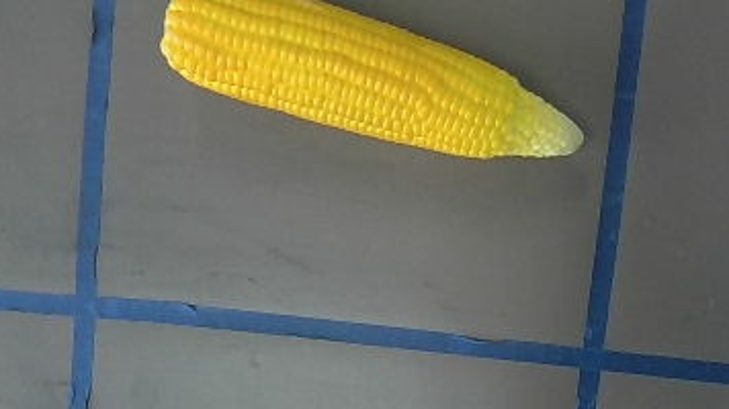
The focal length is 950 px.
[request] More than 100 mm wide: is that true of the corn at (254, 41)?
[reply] nope
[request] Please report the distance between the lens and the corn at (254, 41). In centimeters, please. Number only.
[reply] 38.6
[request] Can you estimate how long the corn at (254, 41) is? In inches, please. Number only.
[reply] 7.1
